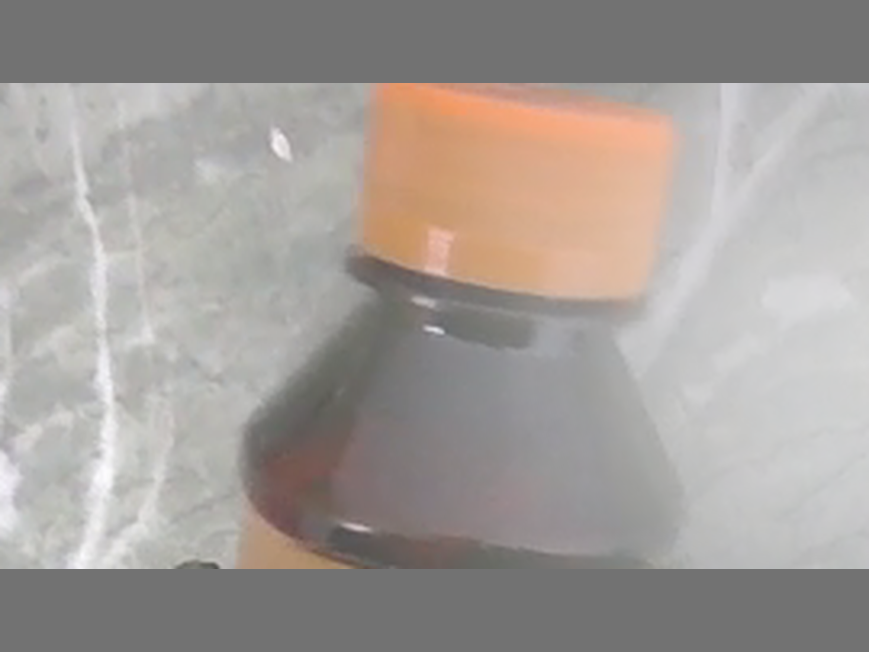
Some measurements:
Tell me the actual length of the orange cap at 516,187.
Around 28 millimeters

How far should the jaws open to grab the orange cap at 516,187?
Around 19 millimeters

